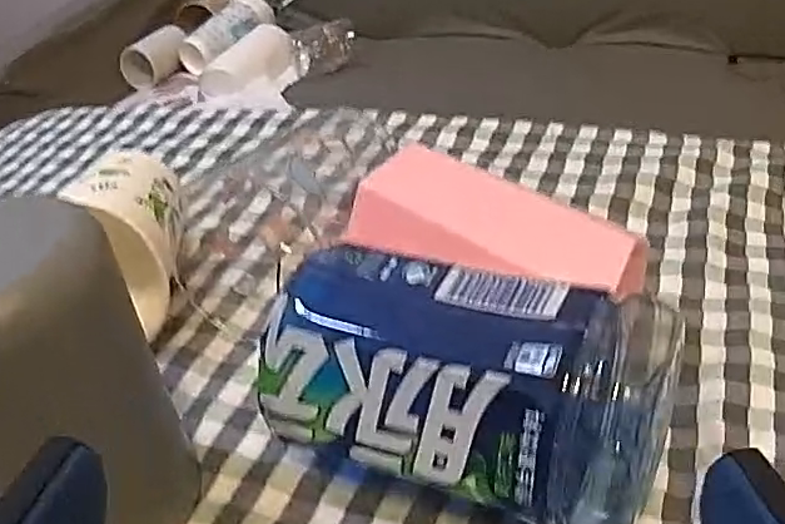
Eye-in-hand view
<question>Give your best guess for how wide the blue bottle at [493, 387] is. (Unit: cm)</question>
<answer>Around 5.9 centimetres</answer>
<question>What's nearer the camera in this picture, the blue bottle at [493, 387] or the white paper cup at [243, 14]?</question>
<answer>The blue bottle</answer>
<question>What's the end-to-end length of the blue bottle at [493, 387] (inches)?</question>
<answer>Around 4.4 inches</answer>
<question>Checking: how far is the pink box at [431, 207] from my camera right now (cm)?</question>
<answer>Around 26.2 centimetres</answer>
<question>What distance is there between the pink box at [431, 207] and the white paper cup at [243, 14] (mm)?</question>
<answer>Around 970 millimetres</answer>
